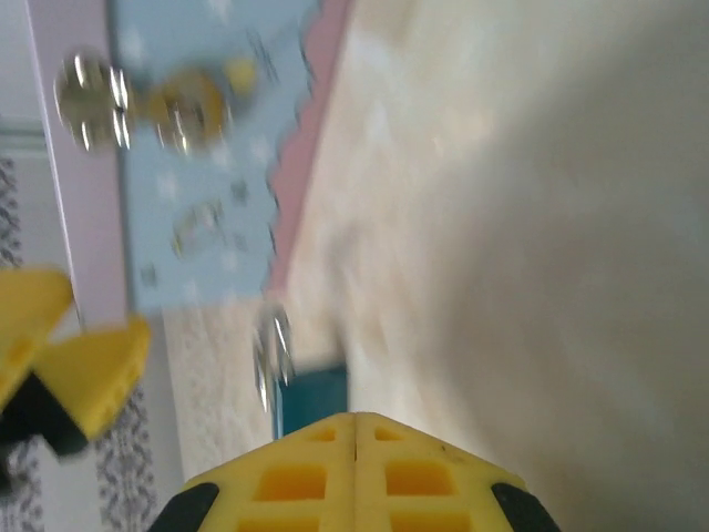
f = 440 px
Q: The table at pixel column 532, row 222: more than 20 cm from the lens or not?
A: No
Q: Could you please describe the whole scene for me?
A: A pale, mottled surface with soft shadows fills much of the view, and yellow gripper parts show at the bottom and left edges. A teal object with a silvery loop, which looks like a padlock, sits near the bottom. At the upper left is a light blue item with a pink scalloped border, with a shiny, knob-like object in front of it.
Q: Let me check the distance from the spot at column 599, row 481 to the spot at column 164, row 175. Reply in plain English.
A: Measured in 3D, the distance from the spot at column 599, row 481 to the spot at column 164, row 175 is 12.7 cm.
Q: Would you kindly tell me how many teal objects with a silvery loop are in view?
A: There is one teal object with a silvery loop.
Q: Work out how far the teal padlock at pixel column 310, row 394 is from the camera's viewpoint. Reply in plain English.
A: From where the picture was taken, the teal padlock at pixel column 310, row 394 is about 13.6 cm away.
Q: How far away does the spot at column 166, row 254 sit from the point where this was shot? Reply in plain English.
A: The spot at column 166, row 254 appears at a camera distance of 14.6 cm.
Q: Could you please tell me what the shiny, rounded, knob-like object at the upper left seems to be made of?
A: It seems to be made of shiny metal.
